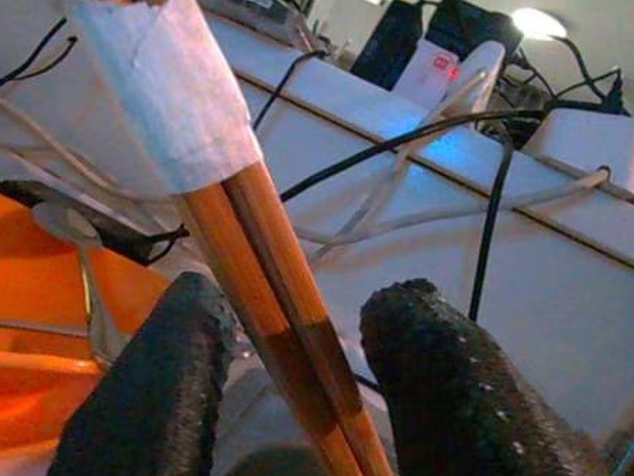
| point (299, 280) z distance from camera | 9.0 centimeters. |
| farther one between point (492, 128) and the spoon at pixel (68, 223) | Point (492, 128). |
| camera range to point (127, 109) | 7.3 centimeters. |
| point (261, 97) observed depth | 48.7 centimeters. |
